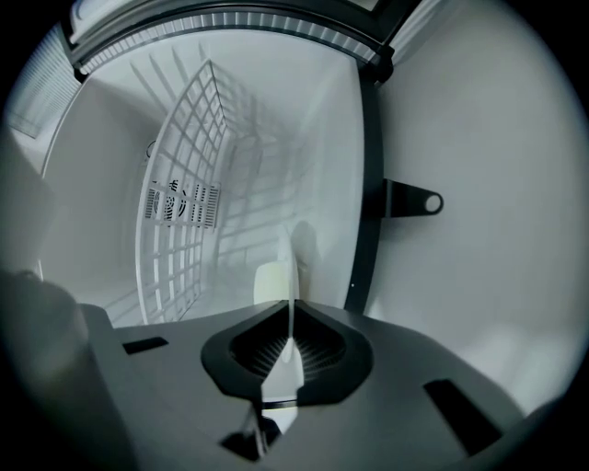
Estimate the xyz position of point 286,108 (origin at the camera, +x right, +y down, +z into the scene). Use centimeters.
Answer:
(-1.3, -20.9, 18.6)

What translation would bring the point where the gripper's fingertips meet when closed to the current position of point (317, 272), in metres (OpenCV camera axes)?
(0.027, -0.018, 0.014)

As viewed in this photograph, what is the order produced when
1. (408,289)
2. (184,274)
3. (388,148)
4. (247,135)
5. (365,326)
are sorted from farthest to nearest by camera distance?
(247,135)
(184,274)
(388,148)
(408,289)
(365,326)

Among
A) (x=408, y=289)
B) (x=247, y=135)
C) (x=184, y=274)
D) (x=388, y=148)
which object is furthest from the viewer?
(x=247, y=135)

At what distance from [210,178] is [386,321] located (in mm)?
329

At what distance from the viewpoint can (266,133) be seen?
0.846ft

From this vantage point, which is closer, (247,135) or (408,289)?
(408,289)

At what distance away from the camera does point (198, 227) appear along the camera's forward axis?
8.40 inches

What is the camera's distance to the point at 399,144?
102 millimetres

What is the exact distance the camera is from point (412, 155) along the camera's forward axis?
0.091 m

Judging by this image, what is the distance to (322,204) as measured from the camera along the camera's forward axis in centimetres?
13.0

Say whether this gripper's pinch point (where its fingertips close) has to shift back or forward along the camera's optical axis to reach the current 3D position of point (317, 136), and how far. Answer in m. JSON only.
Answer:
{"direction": "forward", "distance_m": 0.056}

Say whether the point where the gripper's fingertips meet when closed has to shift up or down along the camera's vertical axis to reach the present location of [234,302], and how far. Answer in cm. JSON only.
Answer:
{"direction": "down", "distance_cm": 9.4}

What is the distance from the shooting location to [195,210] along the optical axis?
0.636 feet

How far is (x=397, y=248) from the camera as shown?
4.10 inches

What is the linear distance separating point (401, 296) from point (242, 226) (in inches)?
10.80

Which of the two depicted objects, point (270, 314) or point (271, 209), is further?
point (271, 209)

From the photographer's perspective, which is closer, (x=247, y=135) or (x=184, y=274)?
(x=184, y=274)

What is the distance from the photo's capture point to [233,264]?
0.271 m

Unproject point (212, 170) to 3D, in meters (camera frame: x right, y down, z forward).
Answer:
(-0.156, -0.120, 0.229)

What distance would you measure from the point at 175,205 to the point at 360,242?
0.686 feet

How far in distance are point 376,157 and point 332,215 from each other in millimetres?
60

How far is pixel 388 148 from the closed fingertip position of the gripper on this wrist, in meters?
0.177

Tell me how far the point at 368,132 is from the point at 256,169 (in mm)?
237

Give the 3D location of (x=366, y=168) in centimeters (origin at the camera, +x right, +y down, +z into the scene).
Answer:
(5.4, -4.8, 9.1)

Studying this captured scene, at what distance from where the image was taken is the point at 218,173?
0.256 metres

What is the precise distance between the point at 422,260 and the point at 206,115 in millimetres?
308
